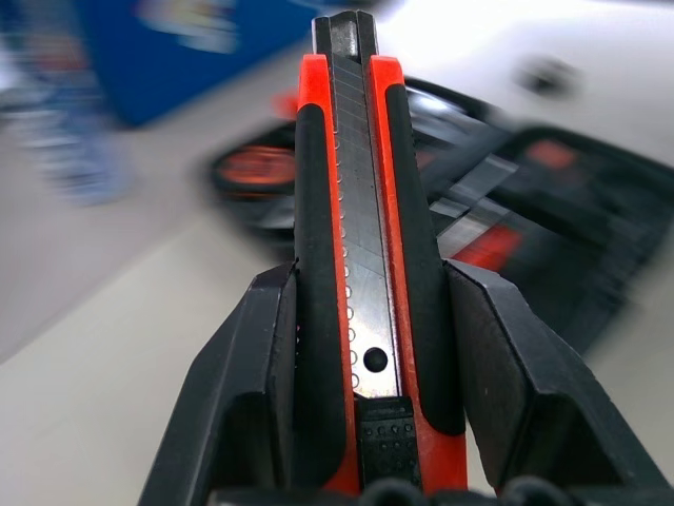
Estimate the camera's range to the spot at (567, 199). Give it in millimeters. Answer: 276 millimeters.
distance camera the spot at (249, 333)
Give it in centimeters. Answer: 6.5 centimeters.
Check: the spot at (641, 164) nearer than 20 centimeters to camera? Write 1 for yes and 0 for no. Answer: 0
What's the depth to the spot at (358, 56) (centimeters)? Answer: 12.3 centimeters.
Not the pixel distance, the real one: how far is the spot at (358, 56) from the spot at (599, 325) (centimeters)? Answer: 17.6 centimeters.
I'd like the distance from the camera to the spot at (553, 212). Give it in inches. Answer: 10.7 inches.
